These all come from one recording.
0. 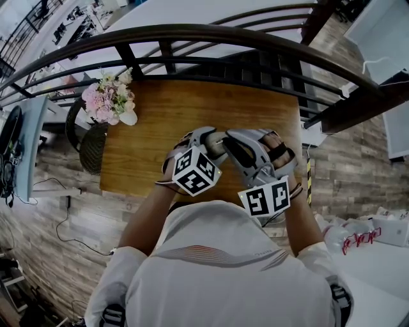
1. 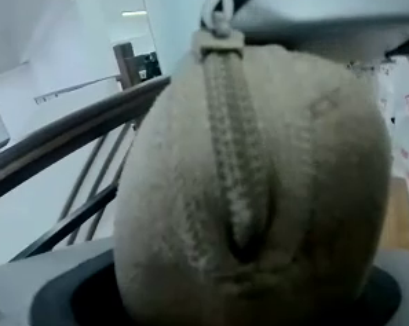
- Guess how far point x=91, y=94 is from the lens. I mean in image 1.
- 1.77 m.
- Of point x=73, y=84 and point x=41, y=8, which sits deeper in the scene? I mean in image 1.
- Point x=73, y=84.
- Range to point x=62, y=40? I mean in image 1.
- 2.65 m.
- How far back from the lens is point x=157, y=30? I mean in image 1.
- 3.18 m.
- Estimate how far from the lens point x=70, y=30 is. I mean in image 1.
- 2.40 m.
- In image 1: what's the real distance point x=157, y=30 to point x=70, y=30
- 1.46 m.
